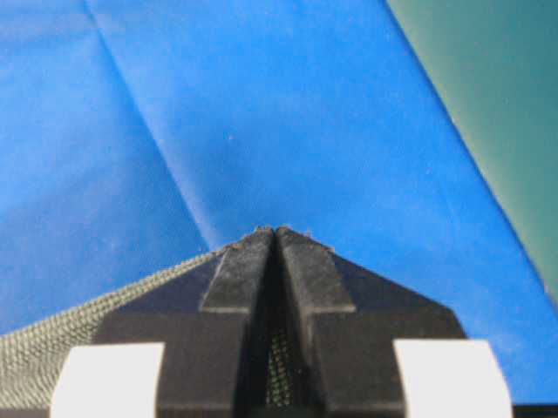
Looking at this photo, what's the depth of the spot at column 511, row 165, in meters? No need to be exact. Approximately 0.29 meters.
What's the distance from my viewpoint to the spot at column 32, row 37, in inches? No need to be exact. The camera is 11 inches from the spot at column 32, row 37.
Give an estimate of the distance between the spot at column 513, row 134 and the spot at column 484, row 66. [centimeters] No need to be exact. 4 centimeters
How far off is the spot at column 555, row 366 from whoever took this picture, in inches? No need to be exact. Maybe 10 inches.
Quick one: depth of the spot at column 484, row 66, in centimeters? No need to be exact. About 28 centimeters from the camera.
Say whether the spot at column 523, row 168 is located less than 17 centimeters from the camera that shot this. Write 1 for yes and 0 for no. 0
